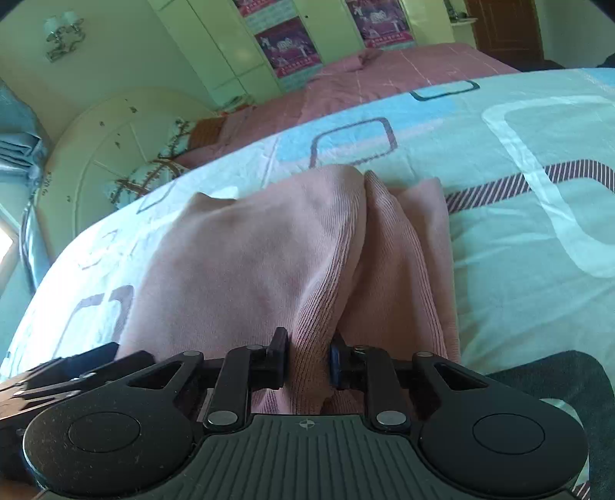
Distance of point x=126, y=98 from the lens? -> 125.2 centimetres.
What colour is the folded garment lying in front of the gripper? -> Dusty pink
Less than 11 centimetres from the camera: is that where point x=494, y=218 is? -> No.
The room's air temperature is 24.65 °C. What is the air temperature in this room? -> 24.65 °C
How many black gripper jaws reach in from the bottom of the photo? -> Two
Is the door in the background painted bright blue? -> No, the door in the background is brown.
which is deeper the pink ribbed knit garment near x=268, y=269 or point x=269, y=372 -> The pink ribbed knit garment near x=268, y=269.
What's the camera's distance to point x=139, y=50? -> 134.0 centimetres.
